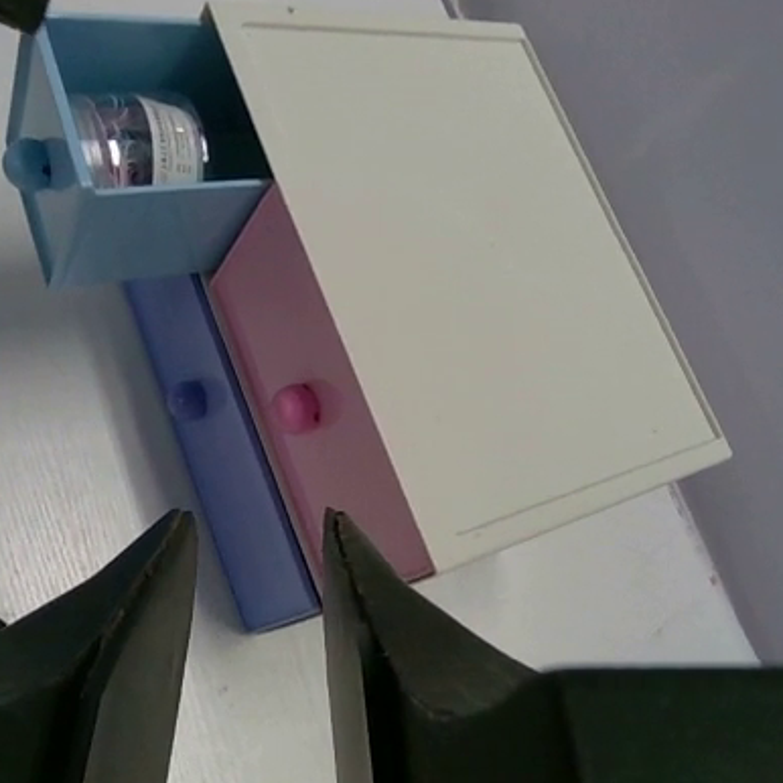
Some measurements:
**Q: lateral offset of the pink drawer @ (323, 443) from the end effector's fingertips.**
0.018 metres to the right

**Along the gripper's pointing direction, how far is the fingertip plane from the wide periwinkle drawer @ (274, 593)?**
0.089 metres

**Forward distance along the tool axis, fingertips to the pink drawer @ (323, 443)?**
0.110 metres

